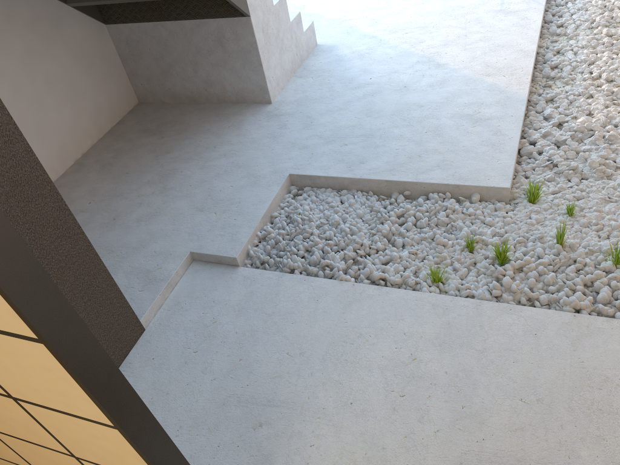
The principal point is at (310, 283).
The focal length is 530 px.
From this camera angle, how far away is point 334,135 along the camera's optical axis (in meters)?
3.25

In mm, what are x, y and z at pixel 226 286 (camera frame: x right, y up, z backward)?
(-402, -15, -2584)

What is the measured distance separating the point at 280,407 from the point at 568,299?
4.02ft

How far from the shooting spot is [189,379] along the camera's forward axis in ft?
7.30

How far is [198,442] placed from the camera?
2014 millimetres

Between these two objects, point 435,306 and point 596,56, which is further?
point 596,56

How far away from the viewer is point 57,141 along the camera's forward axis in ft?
11.4

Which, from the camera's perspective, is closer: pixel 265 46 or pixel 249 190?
pixel 249 190

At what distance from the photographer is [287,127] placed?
343 cm

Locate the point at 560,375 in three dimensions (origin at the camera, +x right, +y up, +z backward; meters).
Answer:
(0.91, -0.33, -1.94)

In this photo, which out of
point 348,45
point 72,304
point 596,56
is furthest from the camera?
point 348,45

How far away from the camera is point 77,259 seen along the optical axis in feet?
6.71

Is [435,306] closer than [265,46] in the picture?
Yes

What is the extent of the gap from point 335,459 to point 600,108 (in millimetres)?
2554

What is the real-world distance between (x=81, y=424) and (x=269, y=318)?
4.51 ft

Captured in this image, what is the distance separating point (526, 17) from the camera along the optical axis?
154 inches

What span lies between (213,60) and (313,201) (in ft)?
4.63

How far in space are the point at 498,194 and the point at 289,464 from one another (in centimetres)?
168

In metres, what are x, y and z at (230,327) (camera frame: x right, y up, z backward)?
(-0.35, -0.20, -2.39)

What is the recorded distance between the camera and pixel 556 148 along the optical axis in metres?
2.89

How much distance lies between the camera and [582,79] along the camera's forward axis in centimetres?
339

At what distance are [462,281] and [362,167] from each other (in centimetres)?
94

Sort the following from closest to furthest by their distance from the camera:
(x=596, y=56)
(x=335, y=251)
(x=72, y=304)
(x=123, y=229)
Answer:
(x=72, y=304) < (x=335, y=251) < (x=123, y=229) < (x=596, y=56)
